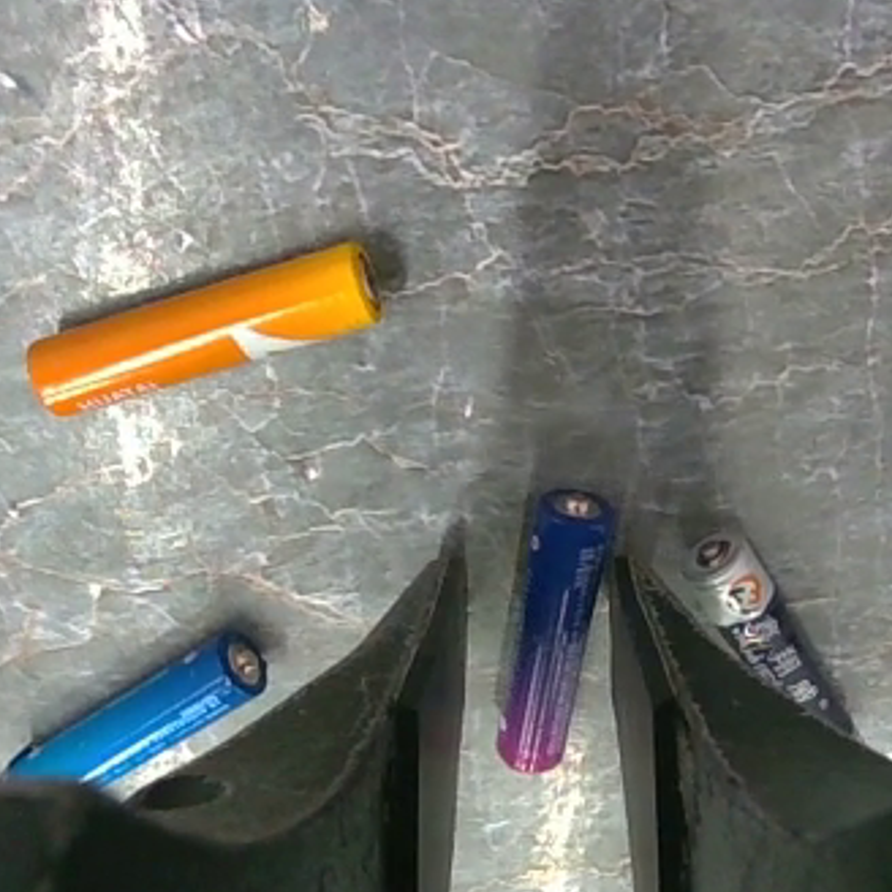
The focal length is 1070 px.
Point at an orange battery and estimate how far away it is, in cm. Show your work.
Pixel: (286, 305)
Edge pixels: (31, 382), (370, 281)
Apparent size = √((370 - 31)² + (382 - 281)²) = 354 px
Actual size ≈ 4.3 cm
Depth = focal length × actual size / apparent size = 1070 × 4.3 / 354 = 13.0 cm
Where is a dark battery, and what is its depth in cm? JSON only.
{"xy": [569, 537], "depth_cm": 14.3}
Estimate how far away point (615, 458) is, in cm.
14.5
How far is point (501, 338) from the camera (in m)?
0.14
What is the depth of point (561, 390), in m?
0.14
